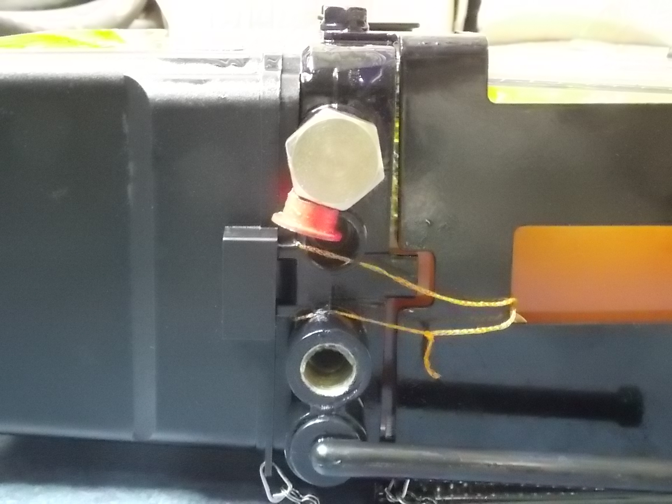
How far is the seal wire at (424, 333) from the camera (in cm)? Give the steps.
Opposite edges: (294, 243), (516, 301)
True size ≈ 9.3 cm
Apparent size = √((516 - 294)² + (301 - 243)²) = 229 px
Focal length ≈ 890 px
Distance = focal length × true size / apparent size = 890 × 9.3 / 229 = 36.1 cm
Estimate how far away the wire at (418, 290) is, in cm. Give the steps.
Opposite edges: (294, 244), (515, 302)
True size ≈ 9.2 cm
Apparent size = √((515 - 294)² + (302 - 244)²) = 228 px
Distance = focal length × true size / apparent size = 890 × 9.2 / 228 = 35.9 cm
